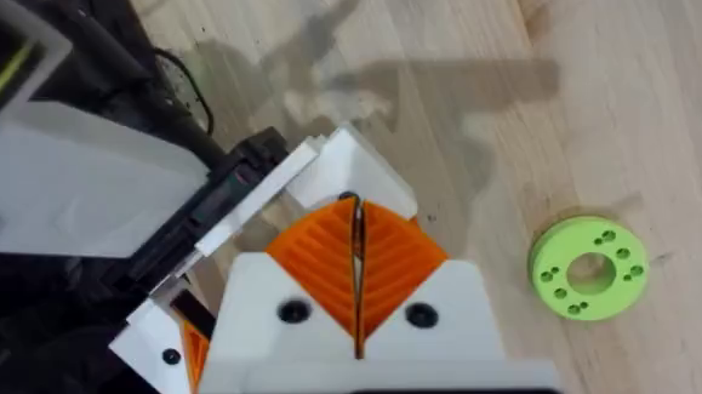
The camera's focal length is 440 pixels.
Query: For this image, determine the depth of the lime-green disc seen at 588,269. [centimetres] No need to be exact. Return JSON.
Result: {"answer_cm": 37}
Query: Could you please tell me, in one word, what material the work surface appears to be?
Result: Wood
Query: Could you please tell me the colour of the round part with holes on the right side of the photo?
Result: The round part is lime green.
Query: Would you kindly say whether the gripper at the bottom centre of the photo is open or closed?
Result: The gripper appears to be closed.
